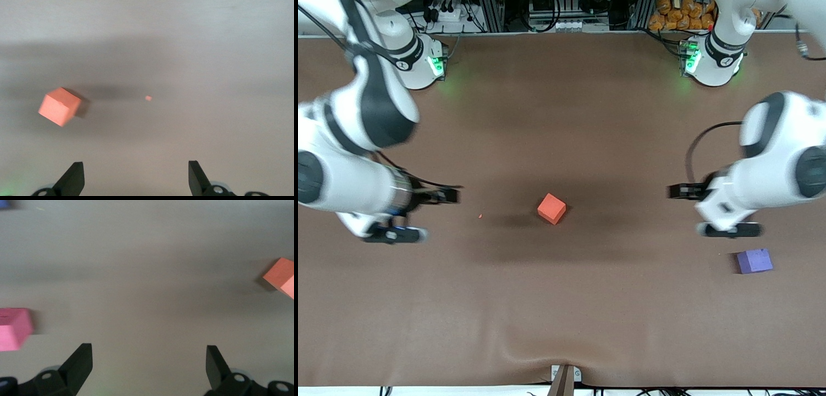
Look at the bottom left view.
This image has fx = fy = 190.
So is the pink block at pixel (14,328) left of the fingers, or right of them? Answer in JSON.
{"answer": "left"}
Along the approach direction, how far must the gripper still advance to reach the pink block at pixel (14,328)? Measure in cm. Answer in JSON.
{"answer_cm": 19}
